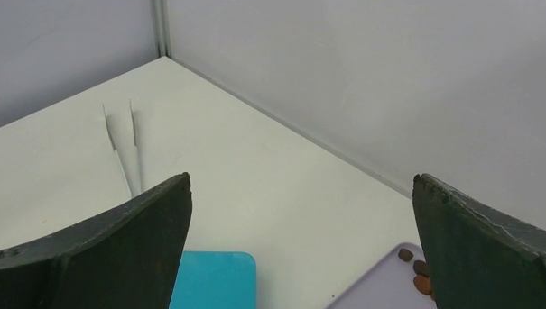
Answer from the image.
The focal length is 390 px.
Looking through the camera, pixel (x=96, y=73) is about 102.6 centimeters away.
When pixel (x=110, y=130) and pixel (x=84, y=298) are compared by camera distance, the farther is pixel (x=110, y=130).
The distance between the lens and pixel (x=362, y=188) is 81.9 centimeters.
Measured from the camera, pixel (x=151, y=218) is 11.4 centimeters away.
The vector from pixel (x=84, y=298) to pixel (x=444, y=285) has a length of 9.5 centimeters.
From the look of it, pixel (x=400, y=168) is 83.3 centimeters from the camera.
